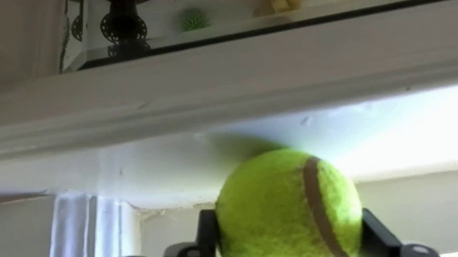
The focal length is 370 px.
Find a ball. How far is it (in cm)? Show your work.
Location: (281, 222)
Edges: (219, 227), (363, 212)
Apparent span = √((363 − 219)² + (227 − 212)²) = 145 px
Real span ≈ 5.8 cm
Distance = focal length × real span / apparent span = 370 × 5.8 / 145 = 14.8 cm
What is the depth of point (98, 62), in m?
0.233
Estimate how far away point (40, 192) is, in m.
0.186
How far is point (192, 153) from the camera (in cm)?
16.7
